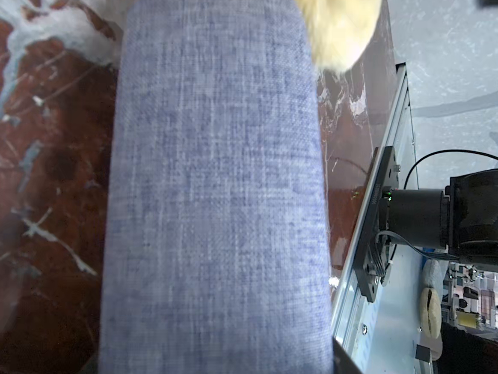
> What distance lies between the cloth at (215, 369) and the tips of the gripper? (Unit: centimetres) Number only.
3.2
